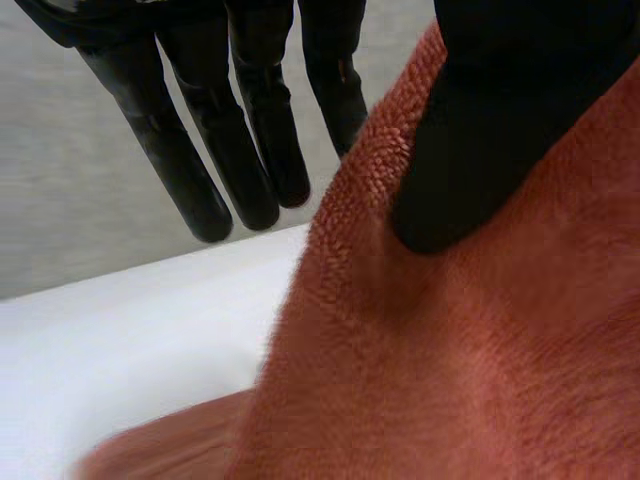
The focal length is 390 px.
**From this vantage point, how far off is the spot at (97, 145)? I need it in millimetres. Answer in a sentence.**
I'd estimate 519 millimeters.

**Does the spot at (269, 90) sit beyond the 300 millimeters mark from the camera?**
No

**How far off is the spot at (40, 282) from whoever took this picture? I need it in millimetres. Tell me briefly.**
Maybe 508 millimeters.

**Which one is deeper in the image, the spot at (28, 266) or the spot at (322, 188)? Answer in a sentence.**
The spot at (322, 188), it's more distant.

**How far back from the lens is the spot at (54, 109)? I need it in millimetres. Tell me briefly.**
Estimated at 488 millimeters.

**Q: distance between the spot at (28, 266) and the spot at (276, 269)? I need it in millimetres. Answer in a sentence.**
It's about 320 millimeters.

